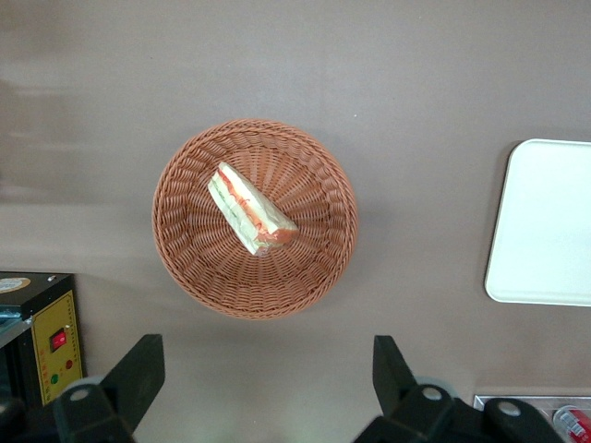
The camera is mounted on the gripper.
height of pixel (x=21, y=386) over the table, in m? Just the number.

0.125

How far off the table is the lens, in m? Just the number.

0.554

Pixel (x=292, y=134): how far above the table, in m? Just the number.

0.058

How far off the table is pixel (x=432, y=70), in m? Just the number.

0.000

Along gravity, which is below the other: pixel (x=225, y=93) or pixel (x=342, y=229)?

pixel (x=225, y=93)

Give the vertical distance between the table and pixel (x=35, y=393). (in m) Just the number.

0.112

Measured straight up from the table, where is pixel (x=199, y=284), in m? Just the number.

0.041

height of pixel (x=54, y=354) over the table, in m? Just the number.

0.069

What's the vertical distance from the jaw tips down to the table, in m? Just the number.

0.407

